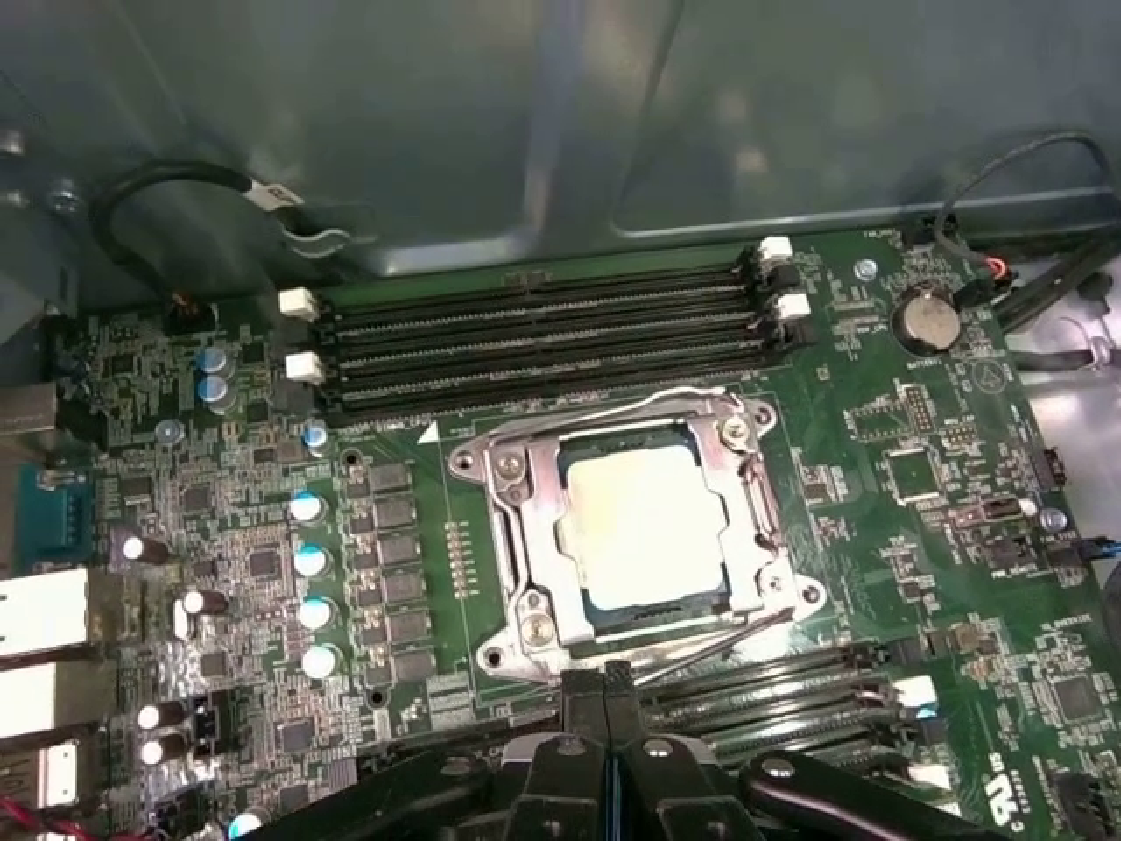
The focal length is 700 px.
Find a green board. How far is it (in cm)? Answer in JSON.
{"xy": [911, 475], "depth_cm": 22.0}
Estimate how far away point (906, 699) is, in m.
0.183
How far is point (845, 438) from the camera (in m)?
0.221
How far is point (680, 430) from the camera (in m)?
0.211
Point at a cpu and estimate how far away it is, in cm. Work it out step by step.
Position in the image: (647, 528)
Opposite edges: (557, 541), (723, 513)
Size in the image = √((723 - 557)² + (541 - 513)²) = 168 px
Actual size ≈ 4.9 cm
Depth = focal length × actual size / size in the image = 700 × 4.9 / 168 = 20.4 cm
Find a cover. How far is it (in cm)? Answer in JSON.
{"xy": [535, 515], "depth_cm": 19.7}
